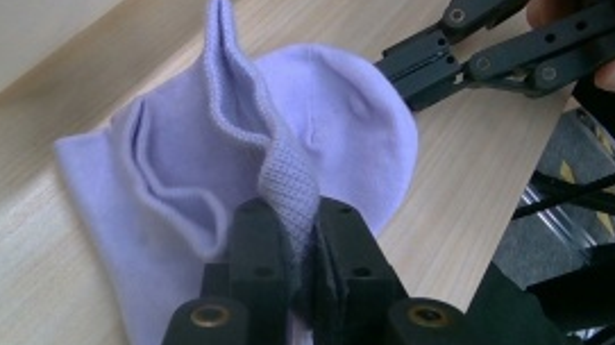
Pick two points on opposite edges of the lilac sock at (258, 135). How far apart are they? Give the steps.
True size: about 11.0 cm
Edge pixels: (90, 230), (375, 70)
Size in the image = sqrt((375 - 90)^2 + (230 - 70)^2) = 327 px
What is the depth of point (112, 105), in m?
0.16
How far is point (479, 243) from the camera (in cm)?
22.0
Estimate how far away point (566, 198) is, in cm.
116.3
